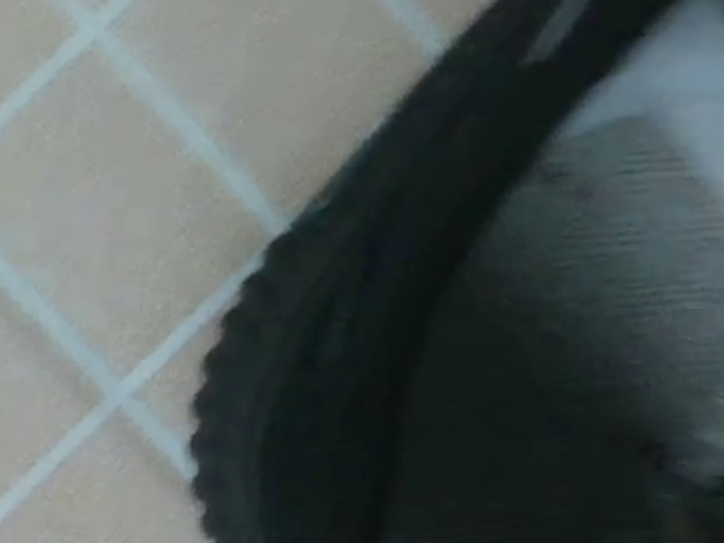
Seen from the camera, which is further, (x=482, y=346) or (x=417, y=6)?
(x=417, y=6)

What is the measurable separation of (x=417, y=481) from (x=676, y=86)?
76 mm

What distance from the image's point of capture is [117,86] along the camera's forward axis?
0.266m

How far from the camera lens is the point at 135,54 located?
10.47 inches

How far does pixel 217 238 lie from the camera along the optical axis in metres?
0.271

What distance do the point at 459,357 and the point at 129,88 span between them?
0.244 feet

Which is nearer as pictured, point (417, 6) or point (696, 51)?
point (696, 51)

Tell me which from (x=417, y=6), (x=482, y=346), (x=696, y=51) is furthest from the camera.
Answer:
(x=417, y=6)

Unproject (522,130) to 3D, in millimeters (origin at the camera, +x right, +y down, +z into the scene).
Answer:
(19, -17, 192)

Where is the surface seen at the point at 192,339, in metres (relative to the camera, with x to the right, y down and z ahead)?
(-0.029, 0.012, 0.273)

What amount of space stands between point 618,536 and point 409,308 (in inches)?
2.82

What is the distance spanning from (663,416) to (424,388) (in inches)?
1.45

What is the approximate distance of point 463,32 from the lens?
0.879ft

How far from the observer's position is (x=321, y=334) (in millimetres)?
226

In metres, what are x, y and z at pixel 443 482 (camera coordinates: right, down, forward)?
(0.013, 0.033, 0.245)

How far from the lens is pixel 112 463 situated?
0.275 metres

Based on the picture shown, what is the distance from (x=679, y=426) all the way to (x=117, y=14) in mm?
114

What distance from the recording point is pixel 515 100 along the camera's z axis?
19.2 cm

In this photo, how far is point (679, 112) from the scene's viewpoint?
0.784ft

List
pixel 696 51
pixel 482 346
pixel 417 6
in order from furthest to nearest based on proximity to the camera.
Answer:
pixel 417 6 → pixel 482 346 → pixel 696 51

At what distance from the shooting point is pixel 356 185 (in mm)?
256

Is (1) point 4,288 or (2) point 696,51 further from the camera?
(1) point 4,288
